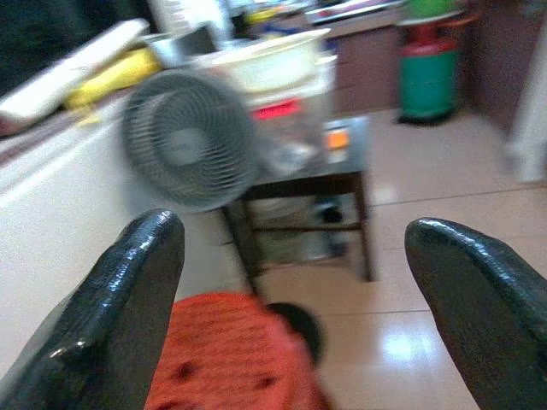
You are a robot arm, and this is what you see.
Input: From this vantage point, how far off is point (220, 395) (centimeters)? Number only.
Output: 42.7
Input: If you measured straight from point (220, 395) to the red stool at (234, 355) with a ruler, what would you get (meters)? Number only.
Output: 0.051
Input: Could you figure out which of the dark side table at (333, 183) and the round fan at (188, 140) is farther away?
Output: dark side table
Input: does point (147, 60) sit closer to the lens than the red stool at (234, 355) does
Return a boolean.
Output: False
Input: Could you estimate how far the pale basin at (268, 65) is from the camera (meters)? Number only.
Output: 0.753
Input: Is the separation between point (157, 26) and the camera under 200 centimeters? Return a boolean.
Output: True
